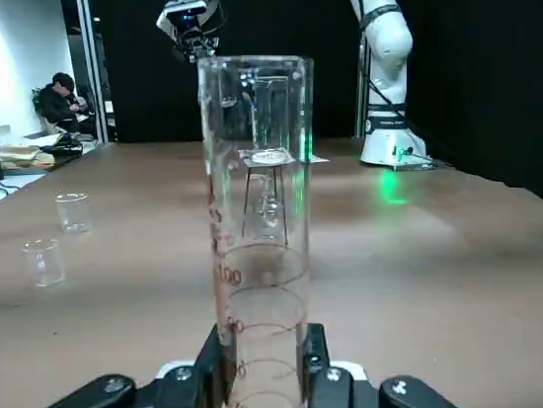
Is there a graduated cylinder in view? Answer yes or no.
yes
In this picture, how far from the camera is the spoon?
There isn't a spoon in this view.
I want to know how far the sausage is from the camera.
I can't see the sausage here.
